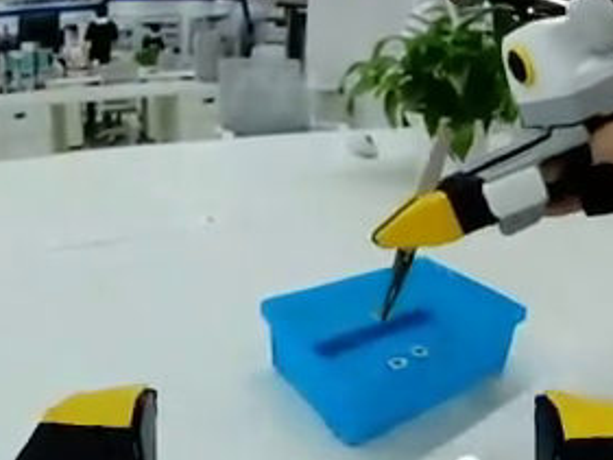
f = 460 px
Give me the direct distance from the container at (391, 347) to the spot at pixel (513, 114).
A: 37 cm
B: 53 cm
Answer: B
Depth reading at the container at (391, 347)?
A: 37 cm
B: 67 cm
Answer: A
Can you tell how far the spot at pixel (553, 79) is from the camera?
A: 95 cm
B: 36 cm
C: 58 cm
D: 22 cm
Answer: D
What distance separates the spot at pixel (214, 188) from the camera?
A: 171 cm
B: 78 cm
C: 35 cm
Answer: B
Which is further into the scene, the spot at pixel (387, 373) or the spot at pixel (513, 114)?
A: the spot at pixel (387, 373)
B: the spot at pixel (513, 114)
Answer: B
